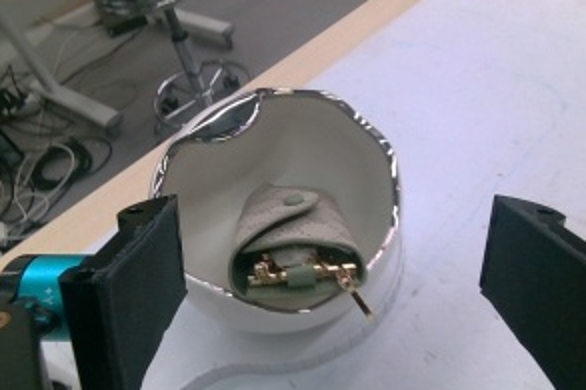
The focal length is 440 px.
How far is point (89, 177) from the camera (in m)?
1.365
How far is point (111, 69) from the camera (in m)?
1.750
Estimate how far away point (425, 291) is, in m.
0.274
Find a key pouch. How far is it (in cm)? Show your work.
Pixel: (295, 247)
Edges: (235, 247), (357, 247)
Apparent span = 357 - 235 = 122 px
True span ≈ 5.4 cm
Distance from the camera = focal length × true span / apparent span = 440 × 5.4 / 122 = 19.5 cm
